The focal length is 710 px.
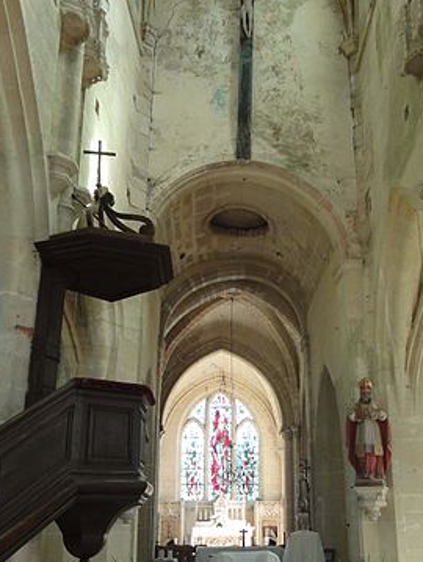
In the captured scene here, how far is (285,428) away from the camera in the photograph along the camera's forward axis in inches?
1064

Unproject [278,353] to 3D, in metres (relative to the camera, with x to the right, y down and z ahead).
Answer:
(2.64, 2.86, 27.69)

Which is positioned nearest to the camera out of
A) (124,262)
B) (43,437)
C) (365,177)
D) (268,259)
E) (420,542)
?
(43,437)

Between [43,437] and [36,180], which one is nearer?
[43,437]

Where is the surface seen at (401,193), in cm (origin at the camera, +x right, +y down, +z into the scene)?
(329, -151, 1213)

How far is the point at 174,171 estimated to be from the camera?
15.5 m

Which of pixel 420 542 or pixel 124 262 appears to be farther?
pixel 420 542

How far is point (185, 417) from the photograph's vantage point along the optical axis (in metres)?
37.2

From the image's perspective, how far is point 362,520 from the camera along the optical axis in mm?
12389

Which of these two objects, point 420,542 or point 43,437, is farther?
point 420,542

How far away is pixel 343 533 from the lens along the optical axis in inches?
613

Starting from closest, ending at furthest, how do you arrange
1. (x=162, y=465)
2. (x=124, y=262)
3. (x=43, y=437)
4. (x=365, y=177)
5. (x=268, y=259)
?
1. (x=43, y=437)
2. (x=124, y=262)
3. (x=365, y=177)
4. (x=268, y=259)
5. (x=162, y=465)

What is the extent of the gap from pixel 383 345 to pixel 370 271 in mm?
1596

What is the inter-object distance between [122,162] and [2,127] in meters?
6.44

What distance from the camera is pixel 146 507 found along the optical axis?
18060mm

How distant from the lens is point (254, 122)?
1580 centimetres

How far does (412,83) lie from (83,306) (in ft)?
22.1

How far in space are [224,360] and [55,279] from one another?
28.6m

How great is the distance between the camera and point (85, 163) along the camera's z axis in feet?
35.4

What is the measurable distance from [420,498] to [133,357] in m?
5.97

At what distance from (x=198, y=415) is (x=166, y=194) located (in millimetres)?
23883

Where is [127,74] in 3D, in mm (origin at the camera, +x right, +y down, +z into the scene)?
(-1667, -4140, 14593)

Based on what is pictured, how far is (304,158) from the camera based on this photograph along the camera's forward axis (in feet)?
51.1
